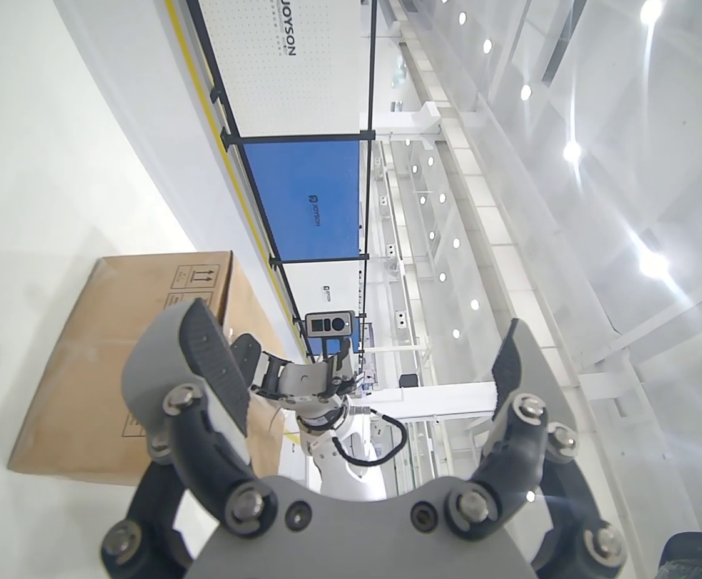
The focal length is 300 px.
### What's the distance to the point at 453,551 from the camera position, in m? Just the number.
0.052

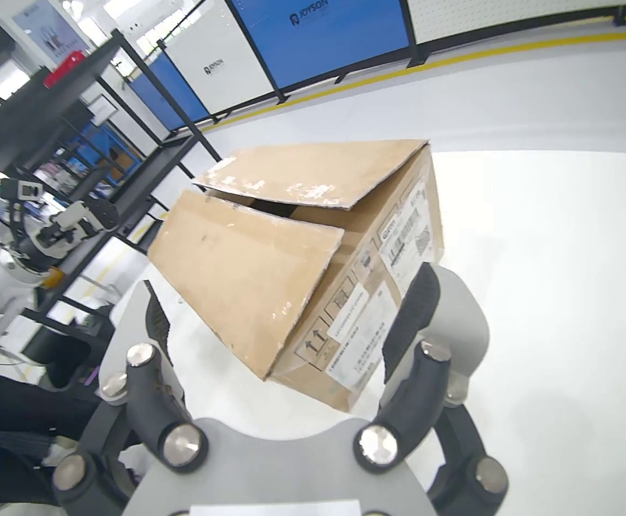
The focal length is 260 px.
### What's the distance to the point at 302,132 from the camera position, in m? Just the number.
2.132

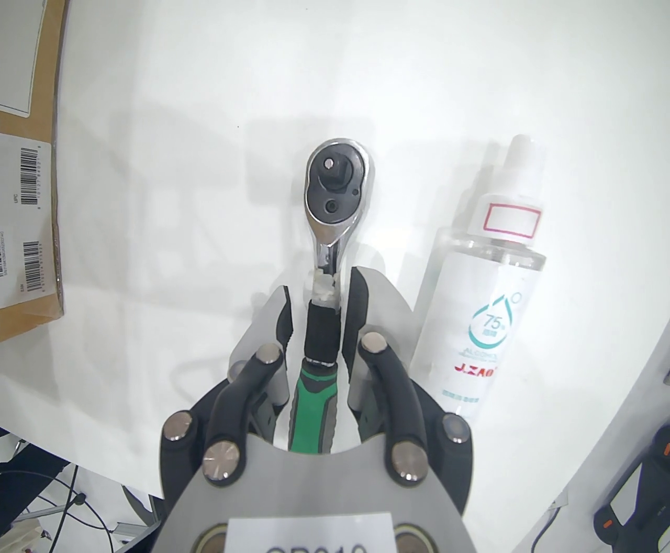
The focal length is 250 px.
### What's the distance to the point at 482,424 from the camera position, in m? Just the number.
0.159

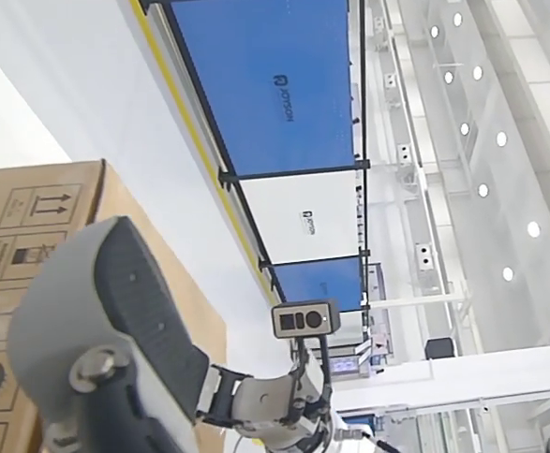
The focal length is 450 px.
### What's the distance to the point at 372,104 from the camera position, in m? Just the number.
7.784

